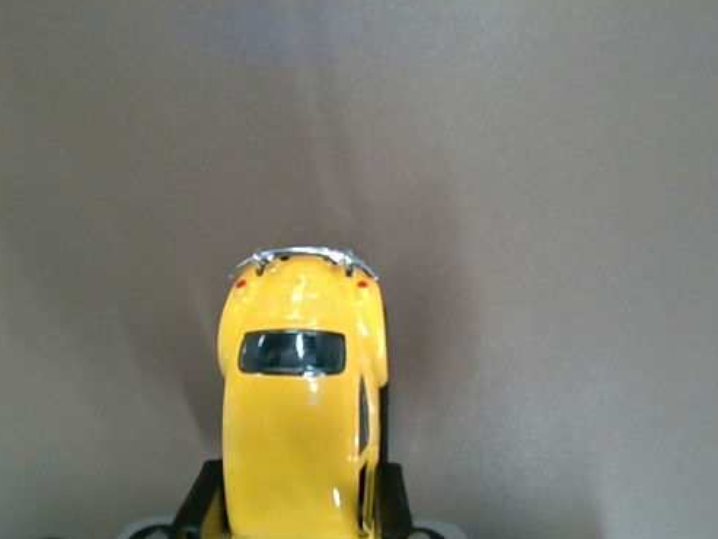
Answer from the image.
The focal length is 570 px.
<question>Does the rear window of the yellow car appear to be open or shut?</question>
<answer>The rear window appears to be shut.</answer>
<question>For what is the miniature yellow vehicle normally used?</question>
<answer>Play or display</answer>
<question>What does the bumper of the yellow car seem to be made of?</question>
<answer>Shiny, chrome-like material</answer>
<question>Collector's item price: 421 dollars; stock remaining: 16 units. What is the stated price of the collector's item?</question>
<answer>The stated price of the collector's item is 421 dollars.</answer>
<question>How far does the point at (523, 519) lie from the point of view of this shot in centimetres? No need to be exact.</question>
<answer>17cm</answer>
